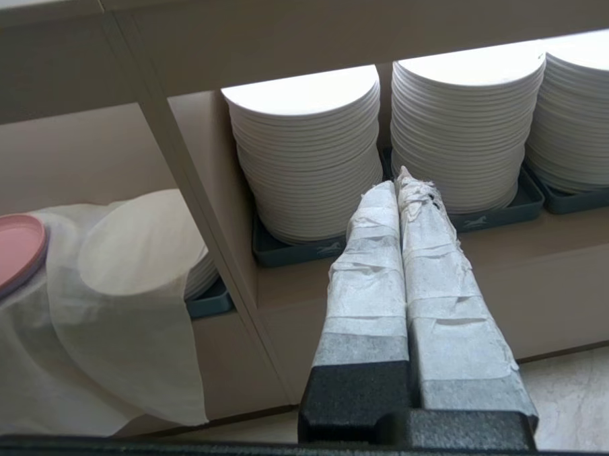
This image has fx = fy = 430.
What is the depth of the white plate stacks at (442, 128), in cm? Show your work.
Actual size ≈ 22.9 cm
Edge pixels: (390, 128), (529, 128)
Size in the image = 529 − 390 = 139 px
Depth = focal length × actual size ÷ size in the image = 430 × 22.9 ÷ 139 = 70.8 cm
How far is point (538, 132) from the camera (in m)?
0.78
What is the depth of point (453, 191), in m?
0.75
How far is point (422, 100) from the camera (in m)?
0.66
